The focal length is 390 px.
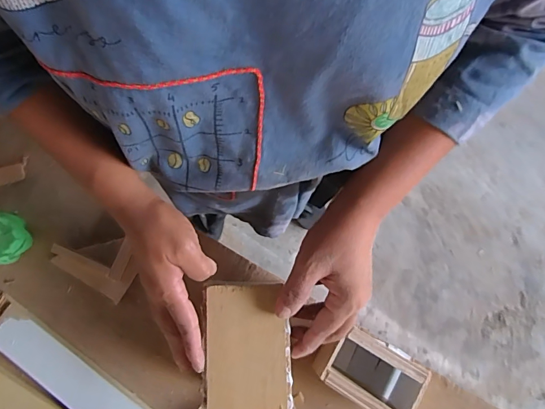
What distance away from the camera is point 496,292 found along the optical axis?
3.991ft

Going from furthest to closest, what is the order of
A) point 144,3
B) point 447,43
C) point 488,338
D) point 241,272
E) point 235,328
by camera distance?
1. point 488,338
2. point 241,272
3. point 235,328
4. point 447,43
5. point 144,3

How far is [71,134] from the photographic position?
0.301 metres

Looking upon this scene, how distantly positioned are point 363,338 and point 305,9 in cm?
28.8

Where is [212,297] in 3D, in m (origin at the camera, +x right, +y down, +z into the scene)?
(-0.056, 0.085, 0.348)

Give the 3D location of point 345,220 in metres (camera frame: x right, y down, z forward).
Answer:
(0.058, 0.014, 0.328)

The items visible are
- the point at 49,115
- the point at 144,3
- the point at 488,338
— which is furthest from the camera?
the point at 488,338

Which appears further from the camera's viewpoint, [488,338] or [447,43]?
[488,338]

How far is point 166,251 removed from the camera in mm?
304

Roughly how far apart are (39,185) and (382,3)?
1.366 ft

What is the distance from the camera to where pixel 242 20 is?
20.9cm

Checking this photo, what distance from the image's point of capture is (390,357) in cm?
37.1

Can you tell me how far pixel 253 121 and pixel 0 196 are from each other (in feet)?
1.149

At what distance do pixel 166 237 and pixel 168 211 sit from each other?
2.4 cm

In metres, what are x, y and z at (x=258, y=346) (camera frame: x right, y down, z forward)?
(-0.014, 0.126, 0.342)

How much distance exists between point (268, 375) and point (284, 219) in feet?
0.706

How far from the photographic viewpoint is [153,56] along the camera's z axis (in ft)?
0.686

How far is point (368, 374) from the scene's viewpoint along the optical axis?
41.8 cm

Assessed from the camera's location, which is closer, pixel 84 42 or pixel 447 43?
pixel 84 42

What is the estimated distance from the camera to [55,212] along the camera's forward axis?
42.9 cm

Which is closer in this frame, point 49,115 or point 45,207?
point 49,115

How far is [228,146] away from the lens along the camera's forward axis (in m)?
0.304

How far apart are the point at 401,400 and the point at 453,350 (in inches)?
34.60
